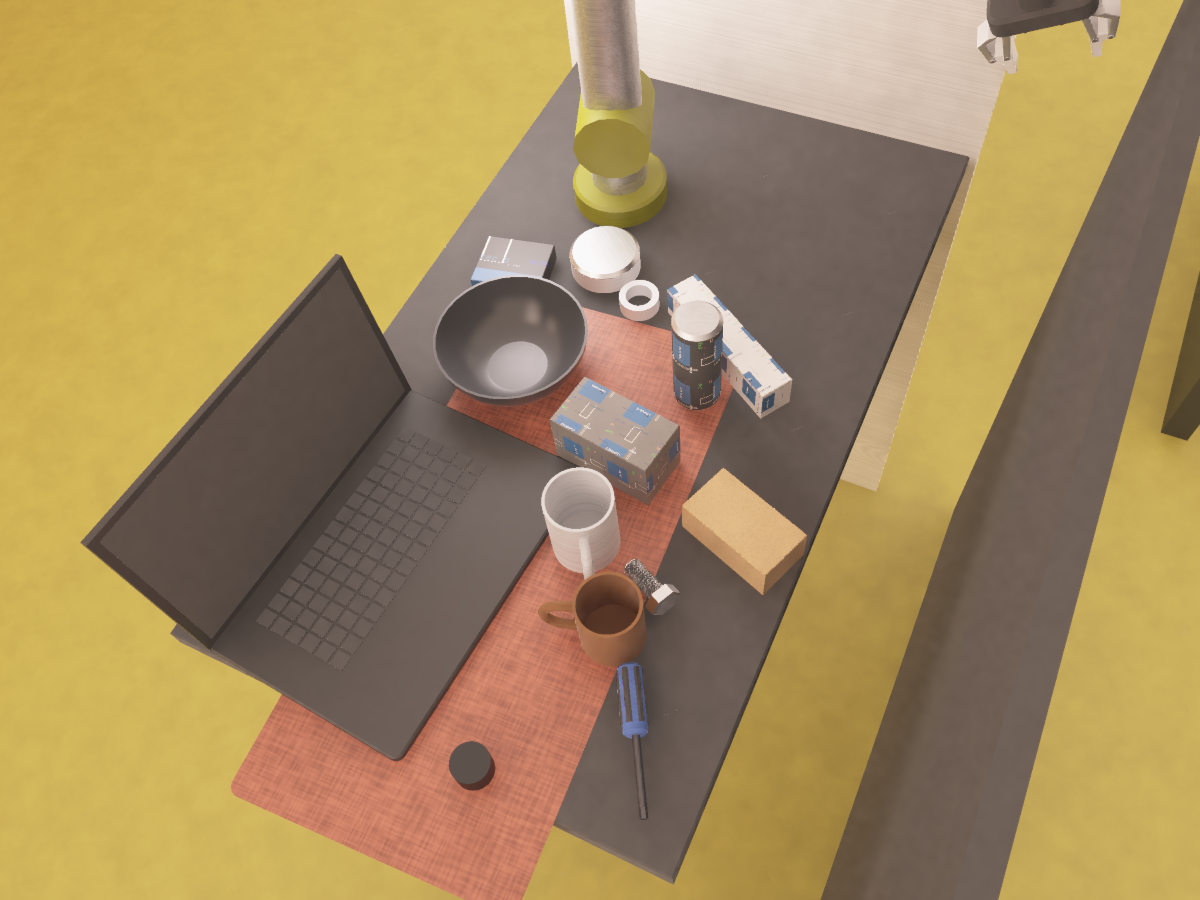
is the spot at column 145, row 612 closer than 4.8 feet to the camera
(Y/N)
N.
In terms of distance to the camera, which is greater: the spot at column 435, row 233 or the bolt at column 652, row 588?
spot at column 435, row 233
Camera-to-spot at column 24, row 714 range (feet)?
6.4
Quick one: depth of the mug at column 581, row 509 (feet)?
3.5
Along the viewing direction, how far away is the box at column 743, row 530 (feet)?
3.3
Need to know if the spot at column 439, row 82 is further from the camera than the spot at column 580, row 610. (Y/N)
Y.
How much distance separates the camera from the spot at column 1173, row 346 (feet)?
7.2
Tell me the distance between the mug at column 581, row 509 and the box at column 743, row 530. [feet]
0.6
